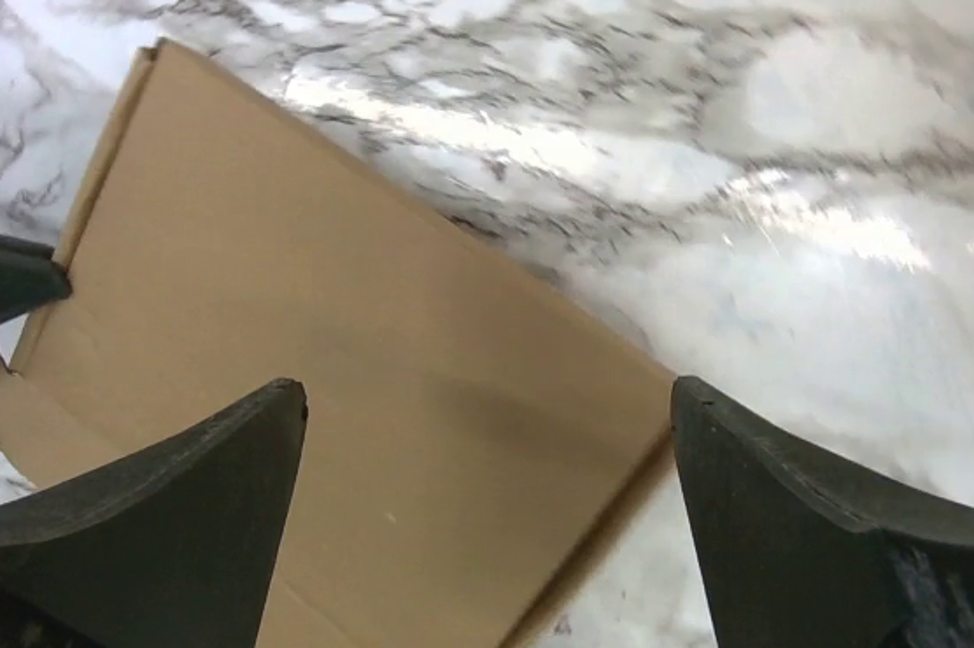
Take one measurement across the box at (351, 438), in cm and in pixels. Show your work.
Physical size ≈ 20.2 cm
Opposite edges: (65, 232), (568, 595)
Apparent size = √((568 - 65)² + (595 - 232)²) = 620 px
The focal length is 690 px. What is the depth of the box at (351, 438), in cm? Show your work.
Depth = focal length × physical size / apparent size = 690 × 20.2 / 620 = 22.5 cm
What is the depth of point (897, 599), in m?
0.061
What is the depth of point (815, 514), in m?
0.077
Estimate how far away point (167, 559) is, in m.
0.091
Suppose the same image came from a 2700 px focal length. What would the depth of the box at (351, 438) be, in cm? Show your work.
Depth = focal length × physical size / apparent size = 2700 × 20.2 / 620 = 88.0 cm
